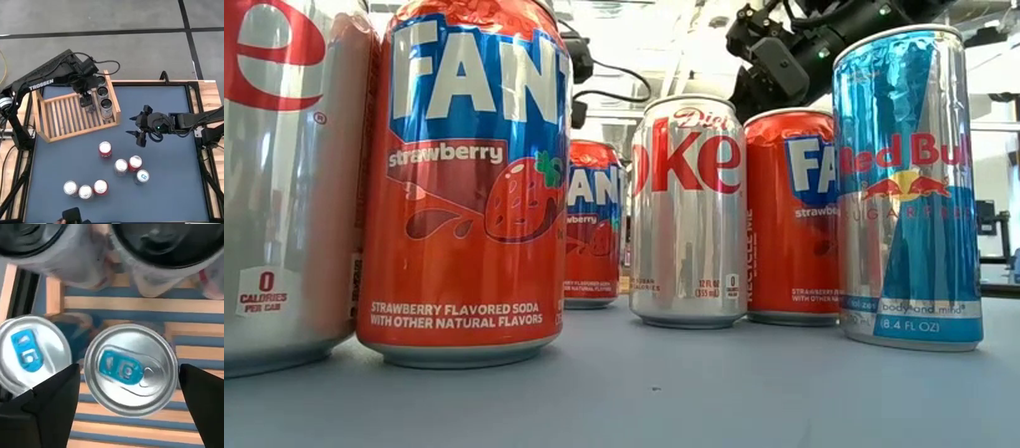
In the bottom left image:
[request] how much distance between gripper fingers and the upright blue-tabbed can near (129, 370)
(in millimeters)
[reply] 5
